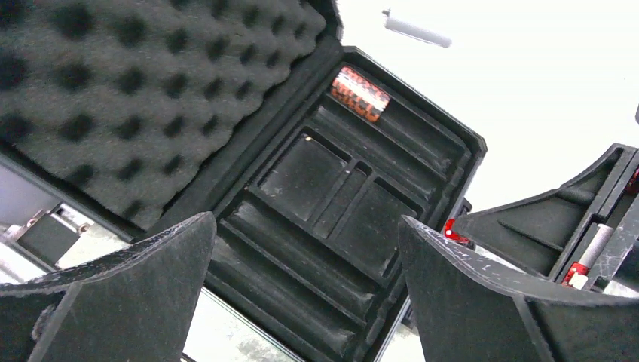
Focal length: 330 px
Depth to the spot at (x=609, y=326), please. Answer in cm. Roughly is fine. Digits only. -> 5
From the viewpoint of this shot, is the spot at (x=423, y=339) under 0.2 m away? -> yep
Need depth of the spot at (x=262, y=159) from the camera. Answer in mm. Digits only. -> 340
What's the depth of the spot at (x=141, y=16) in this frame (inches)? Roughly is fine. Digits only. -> 9
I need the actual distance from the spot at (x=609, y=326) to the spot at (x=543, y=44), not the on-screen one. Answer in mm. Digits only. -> 653
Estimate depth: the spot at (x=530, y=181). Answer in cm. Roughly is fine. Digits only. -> 45
